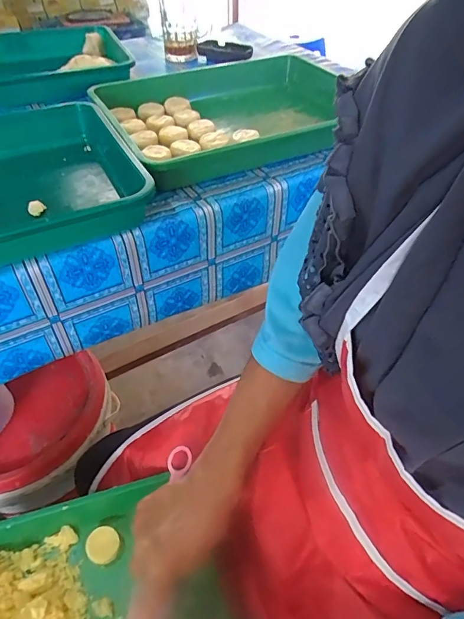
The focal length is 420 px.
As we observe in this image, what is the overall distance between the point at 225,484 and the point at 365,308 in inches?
8.98

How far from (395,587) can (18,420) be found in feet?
2.04

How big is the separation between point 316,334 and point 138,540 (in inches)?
10.00

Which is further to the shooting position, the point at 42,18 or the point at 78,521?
the point at 42,18

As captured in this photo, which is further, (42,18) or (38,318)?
(42,18)

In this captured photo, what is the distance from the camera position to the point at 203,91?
63.4cm

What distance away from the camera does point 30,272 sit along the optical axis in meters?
0.39

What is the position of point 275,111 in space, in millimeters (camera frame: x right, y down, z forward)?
(68, -308, 647)

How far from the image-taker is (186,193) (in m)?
0.48

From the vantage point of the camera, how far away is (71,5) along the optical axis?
1.39 m

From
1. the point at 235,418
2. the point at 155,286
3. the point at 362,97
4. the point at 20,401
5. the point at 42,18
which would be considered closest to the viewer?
the point at 362,97

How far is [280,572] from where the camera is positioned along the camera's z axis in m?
0.42

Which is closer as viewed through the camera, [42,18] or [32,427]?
[32,427]

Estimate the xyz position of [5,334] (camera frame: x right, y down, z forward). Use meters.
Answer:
(-0.228, 0.025, 0.419)

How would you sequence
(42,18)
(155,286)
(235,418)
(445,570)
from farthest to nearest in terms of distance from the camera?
1. (42,18)
2. (155,286)
3. (235,418)
4. (445,570)

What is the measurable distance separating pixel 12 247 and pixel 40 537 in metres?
0.34

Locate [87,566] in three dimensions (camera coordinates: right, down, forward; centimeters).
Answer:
(-16.4, 29.1, 47.2)

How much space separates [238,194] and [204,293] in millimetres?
134

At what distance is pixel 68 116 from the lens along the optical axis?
556 millimetres

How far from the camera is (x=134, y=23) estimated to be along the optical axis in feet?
4.43

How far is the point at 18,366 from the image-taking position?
1.497 feet

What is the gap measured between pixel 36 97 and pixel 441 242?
68.9 cm

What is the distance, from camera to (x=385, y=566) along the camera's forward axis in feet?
1.10
